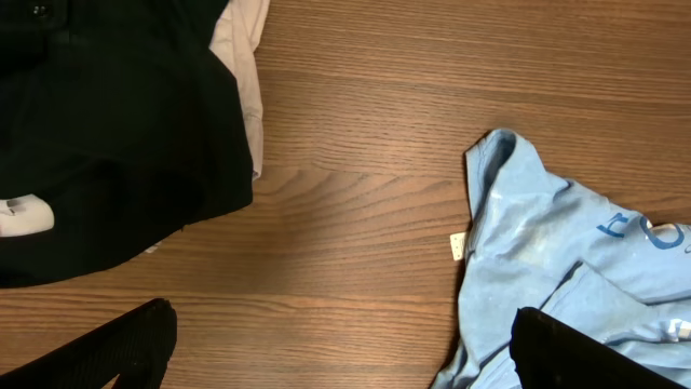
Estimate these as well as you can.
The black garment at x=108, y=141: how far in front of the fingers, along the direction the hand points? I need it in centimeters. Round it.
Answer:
10 cm from the fingertips.
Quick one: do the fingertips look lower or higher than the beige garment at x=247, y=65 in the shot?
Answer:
In the shot, the fingertips appear lower than the beige garment at x=247, y=65.
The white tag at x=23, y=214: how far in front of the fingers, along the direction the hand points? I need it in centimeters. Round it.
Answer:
9 cm from the fingertips.
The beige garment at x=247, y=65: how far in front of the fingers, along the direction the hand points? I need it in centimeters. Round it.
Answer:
20 cm from the fingertips.
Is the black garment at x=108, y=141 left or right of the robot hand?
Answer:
Left, that's it.
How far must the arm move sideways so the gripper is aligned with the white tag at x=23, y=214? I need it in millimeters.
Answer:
About 174 mm left.
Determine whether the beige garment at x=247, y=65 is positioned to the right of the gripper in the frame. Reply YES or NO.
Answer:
NO
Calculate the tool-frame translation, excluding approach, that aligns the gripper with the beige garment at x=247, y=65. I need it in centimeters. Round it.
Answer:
Go 7 cm left and 5 cm up.
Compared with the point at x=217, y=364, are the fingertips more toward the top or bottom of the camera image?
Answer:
The fingertips are nearer the top of the camera image than the point at x=217, y=364.
